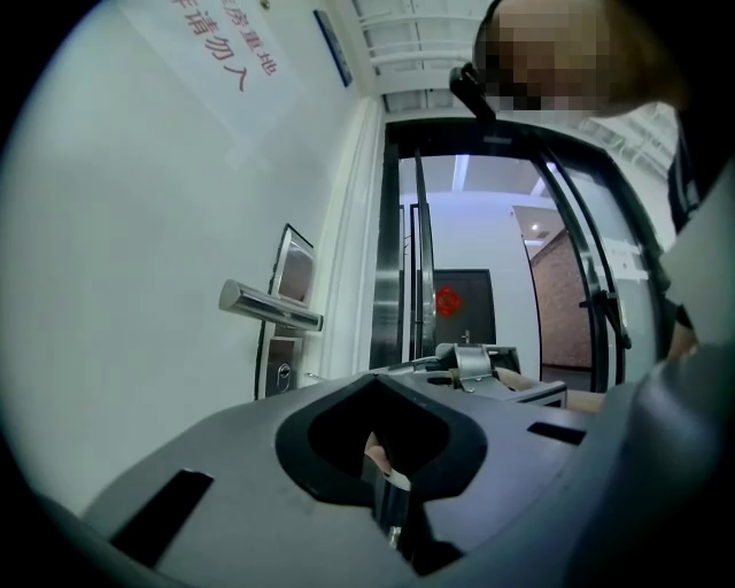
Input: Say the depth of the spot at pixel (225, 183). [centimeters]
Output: Around 13 cm.
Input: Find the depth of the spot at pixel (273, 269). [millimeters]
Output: It's 208 mm away.
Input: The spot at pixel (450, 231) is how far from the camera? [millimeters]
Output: I'd estimate 3323 mm.
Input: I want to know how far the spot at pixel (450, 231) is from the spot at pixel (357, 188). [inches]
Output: That's roughly 141 in.
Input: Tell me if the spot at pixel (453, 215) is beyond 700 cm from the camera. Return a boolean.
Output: False
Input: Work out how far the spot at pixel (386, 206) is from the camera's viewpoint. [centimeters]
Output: 69 cm, roughly.
